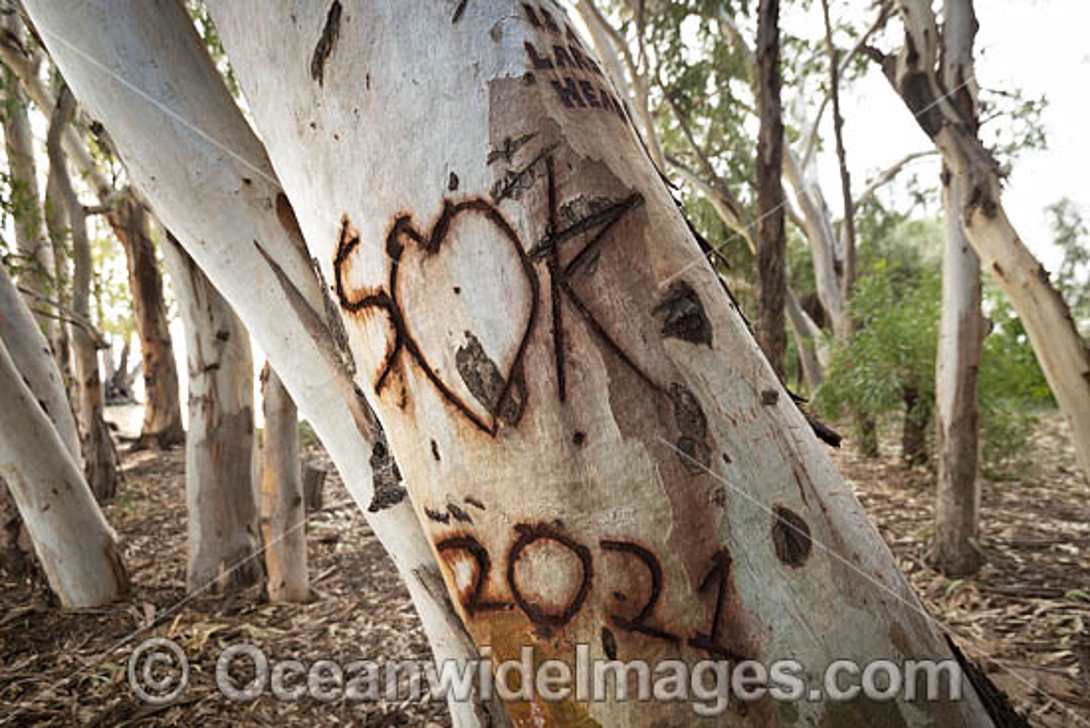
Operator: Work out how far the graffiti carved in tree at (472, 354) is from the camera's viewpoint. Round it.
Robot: The depth is 61 centimetres.
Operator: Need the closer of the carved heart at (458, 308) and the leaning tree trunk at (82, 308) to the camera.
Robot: The carved heart sits closer.
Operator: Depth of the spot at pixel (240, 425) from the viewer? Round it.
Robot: The camera is 203 centimetres from the spot at pixel (240, 425).
